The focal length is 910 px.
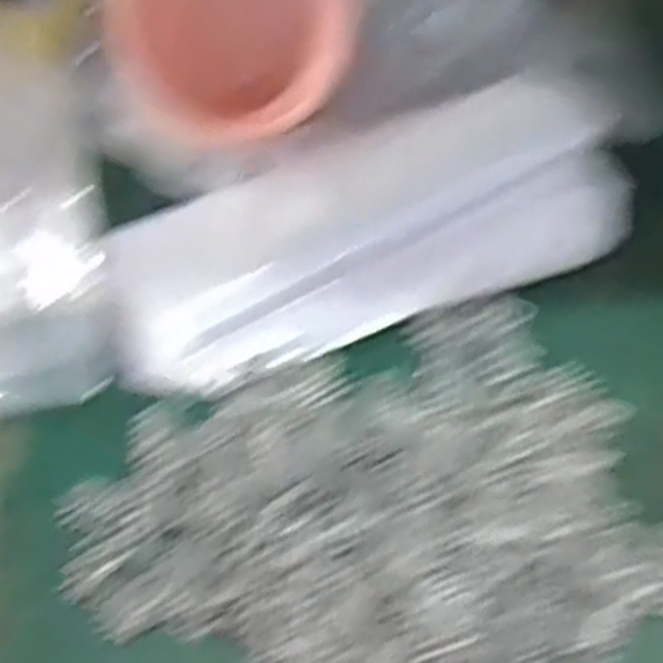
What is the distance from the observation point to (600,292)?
2.186 ft

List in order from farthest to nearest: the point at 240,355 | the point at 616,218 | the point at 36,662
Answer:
the point at 616,218, the point at 240,355, the point at 36,662

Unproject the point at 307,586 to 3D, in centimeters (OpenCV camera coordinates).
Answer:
(-1.4, 14.5, 51.1)

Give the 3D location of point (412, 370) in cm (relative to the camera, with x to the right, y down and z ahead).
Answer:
(5.4, 2.7, 61.5)

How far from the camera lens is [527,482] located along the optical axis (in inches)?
21.96

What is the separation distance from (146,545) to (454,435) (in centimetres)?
20.5

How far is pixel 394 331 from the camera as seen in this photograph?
0.627 metres

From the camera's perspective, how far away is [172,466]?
1.821 ft

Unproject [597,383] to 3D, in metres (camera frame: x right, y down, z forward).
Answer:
(0.174, 0.035, 0.618)

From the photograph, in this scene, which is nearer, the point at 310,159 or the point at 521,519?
the point at 521,519

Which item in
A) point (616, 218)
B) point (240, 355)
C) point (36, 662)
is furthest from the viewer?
point (616, 218)

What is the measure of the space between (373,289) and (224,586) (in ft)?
0.731

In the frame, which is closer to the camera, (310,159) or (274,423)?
(274,423)

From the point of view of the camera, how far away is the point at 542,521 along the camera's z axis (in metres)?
0.541

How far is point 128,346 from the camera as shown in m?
0.580

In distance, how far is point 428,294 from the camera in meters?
0.639

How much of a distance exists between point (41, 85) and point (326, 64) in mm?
205

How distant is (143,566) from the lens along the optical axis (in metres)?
0.537

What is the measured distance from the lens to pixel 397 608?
19.77 inches

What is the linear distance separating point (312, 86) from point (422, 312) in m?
0.173

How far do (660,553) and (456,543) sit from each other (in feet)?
0.452

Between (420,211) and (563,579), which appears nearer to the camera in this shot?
(563,579)

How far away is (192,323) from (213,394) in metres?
0.048
